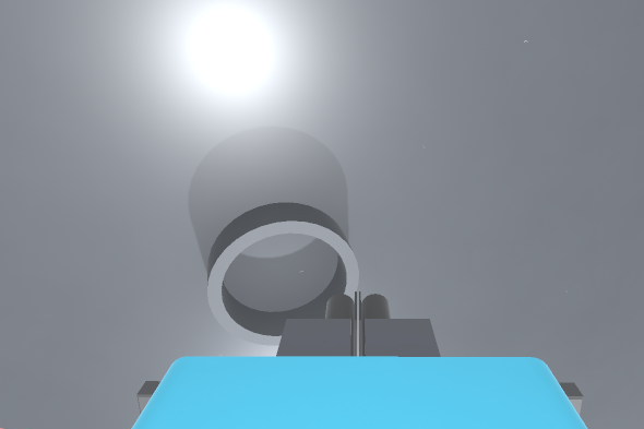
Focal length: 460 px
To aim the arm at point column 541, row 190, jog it 13.1 centimetres to the right and 0.2 centimetres up.
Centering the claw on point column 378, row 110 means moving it 1.2 centimetres to the right and 6.1 centimetres up.
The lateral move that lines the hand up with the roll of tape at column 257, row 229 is 5.6 centimetres to the left.
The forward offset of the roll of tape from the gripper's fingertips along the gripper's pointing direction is 9.3 centimetres.
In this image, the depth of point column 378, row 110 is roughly 26.7 centimetres.
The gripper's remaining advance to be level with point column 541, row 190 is 17.2 centimetres.
